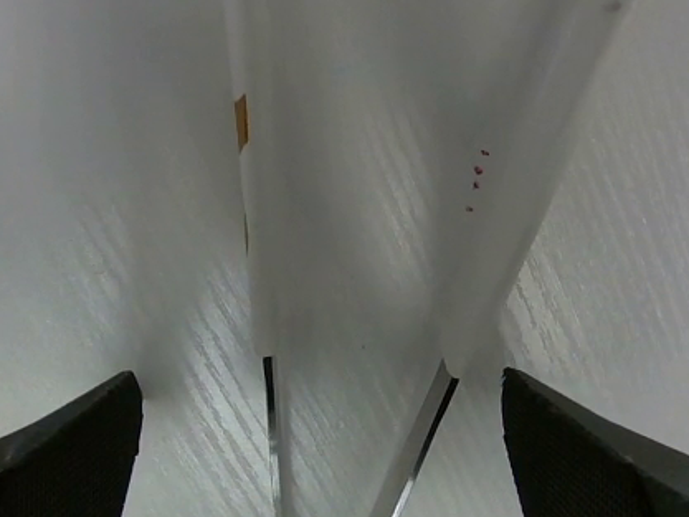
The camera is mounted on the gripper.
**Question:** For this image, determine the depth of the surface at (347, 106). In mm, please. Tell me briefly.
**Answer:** 136 millimeters.

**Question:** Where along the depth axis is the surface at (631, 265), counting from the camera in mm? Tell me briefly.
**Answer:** Close to 147 millimeters.

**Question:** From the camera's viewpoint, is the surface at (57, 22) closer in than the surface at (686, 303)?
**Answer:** Yes

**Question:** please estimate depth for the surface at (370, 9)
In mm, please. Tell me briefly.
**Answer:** I'd say 132 millimeters.

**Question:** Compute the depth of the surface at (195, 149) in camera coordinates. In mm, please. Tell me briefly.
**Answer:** It's roughly 137 millimeters from the lens.

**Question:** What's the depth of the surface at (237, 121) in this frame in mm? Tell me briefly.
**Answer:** 136 millimeters or so.

